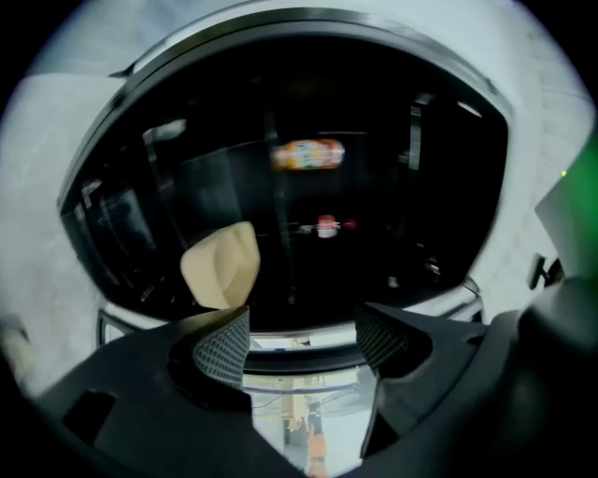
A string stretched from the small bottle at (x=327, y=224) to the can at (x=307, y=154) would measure 166 mm.
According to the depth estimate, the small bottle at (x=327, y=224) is 339 mm from the camera.
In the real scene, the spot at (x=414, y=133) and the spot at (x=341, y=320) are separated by 347 mm, point to point.
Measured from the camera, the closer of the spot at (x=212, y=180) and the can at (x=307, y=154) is the can at (x=307, y=154).
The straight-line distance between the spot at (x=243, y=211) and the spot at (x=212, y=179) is 129 mm.
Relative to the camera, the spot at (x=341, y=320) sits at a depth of 218 mm.
